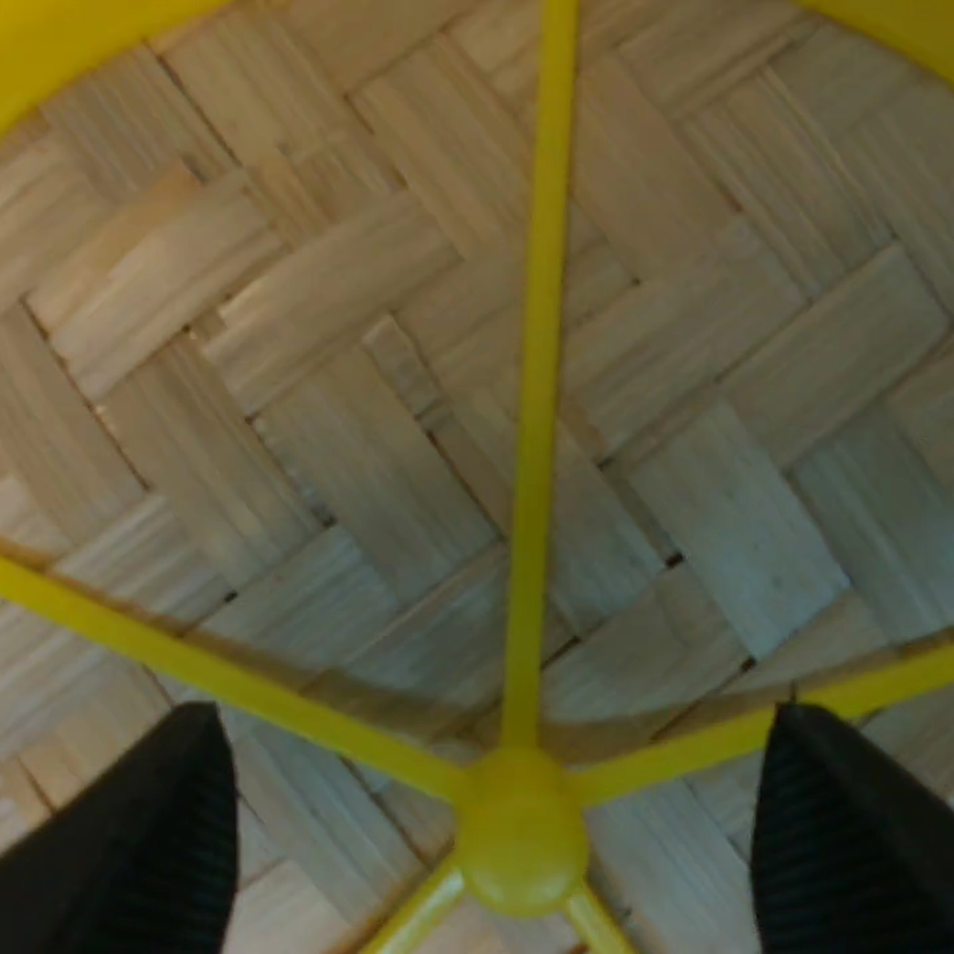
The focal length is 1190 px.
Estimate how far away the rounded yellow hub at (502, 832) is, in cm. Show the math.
True size ≈ 1.4 cm
Edge pixels: (457, 832), (586, 832)
Size in pixels = 586 - 457 = 129 px
Distance from the camera = focal length * true size / size in pixels = 1190 * 1.4 / 129 = 12.9 cm
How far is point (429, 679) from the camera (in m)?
0.139
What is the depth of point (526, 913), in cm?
12.6
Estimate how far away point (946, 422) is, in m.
0.145
